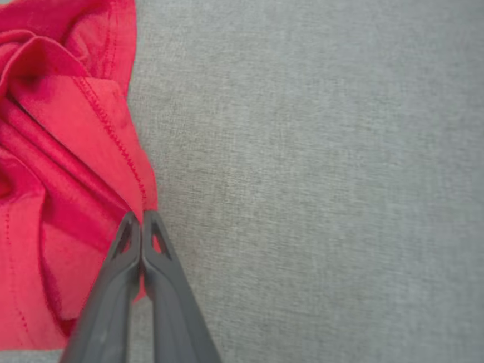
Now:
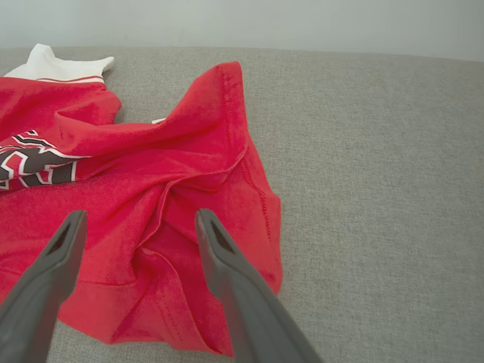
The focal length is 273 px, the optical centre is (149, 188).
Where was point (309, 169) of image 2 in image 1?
[391, 165]
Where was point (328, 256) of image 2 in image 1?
[416, 323]
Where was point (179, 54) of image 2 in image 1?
out of view
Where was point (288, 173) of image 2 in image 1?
[359, 172]
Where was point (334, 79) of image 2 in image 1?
[422, 4]
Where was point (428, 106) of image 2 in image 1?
out of view
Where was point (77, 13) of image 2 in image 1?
out of view
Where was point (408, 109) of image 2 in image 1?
out of view
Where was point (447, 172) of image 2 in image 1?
out of view
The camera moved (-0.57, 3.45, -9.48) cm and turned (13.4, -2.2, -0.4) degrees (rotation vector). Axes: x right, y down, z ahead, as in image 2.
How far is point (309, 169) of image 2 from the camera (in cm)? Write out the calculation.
In image 1: (391, 165)
Lens distortion: too large to triangulate
Estimated depth ~ 21.8 cm
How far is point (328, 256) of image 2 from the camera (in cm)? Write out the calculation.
In image 1: (416, 323)
Lens distortion: too large to triangulate
Estimated depth ~ 18.3 cm
